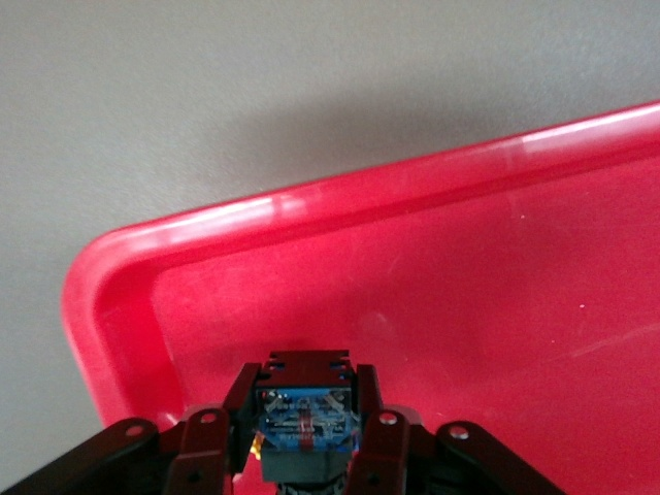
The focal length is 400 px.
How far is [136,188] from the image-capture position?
0.572ft

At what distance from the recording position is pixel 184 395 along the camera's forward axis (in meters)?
0.193

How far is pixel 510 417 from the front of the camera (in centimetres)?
20.1

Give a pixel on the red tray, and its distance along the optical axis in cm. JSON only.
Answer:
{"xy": [433, 268], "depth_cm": 18.3}

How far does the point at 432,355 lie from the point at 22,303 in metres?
0.195

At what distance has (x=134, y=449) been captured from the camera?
0.102 m

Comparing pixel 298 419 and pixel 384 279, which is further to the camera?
pixel 384 279

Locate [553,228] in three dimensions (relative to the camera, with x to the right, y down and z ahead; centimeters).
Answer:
(10.0, -1.1, 18.0)

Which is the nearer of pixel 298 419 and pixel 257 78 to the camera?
pixel 298 419

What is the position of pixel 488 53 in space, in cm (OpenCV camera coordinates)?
(6.5, -8.3, 16.5)

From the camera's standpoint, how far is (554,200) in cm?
17.8

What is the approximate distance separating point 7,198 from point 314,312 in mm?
144

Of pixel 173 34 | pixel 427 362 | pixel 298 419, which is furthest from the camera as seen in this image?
pixel 427 362

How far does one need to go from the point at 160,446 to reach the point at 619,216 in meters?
0.203

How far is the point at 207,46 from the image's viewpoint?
0.163 meters

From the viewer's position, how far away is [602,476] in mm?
209

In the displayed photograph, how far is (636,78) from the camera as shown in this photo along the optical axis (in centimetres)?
16.9

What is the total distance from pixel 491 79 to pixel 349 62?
0.061m
